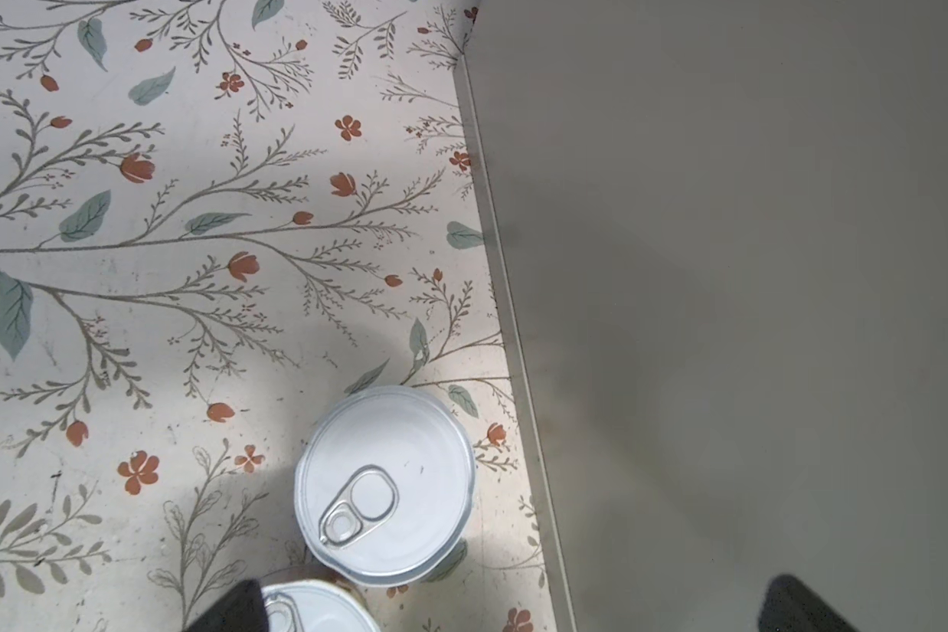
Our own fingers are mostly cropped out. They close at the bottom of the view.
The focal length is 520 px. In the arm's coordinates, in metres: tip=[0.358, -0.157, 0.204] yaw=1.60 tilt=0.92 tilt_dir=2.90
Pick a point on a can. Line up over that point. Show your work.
Can: at (388, 466)
Spot straight below the gripper: (403, 578)
Error right in the picture ≈ -0.009 m
Error up in the picture ≈ 0.040 m
Picture right, in the arm's axes = (cos(yaw), sin(yaw)) = (cos(1.60), sin(1.60)) = (-0.029, 1.000)
Picture up, in the arm's axes = (-sin(yaw), cos(yaw)) = (-1.000, -0.029)
Move = error right · picture right + error up · picture up = -0.009 · (-0.029, 1.000) + 0.040 · (-1.000, -0.029) = (-0.040, -0.010) m
New position = tip + move = (0.358, -0.157) + (-0.040, -0.010) = (0.318, -0.167) m
Length of the move = √((-0.040)² + (-0.010)²) = 0.041 m
Lined up before moving (within 0.02 m)? 0.041 ≥ 0.02, so no
